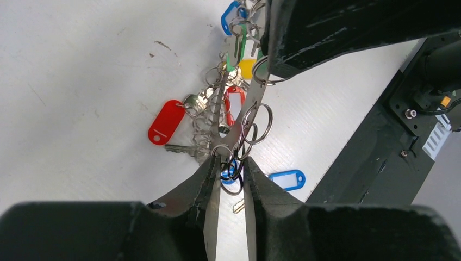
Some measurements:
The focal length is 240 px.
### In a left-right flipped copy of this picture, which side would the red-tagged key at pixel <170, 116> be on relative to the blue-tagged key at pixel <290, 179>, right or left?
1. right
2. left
1

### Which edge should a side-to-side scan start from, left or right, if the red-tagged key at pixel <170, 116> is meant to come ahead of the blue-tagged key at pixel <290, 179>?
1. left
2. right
1

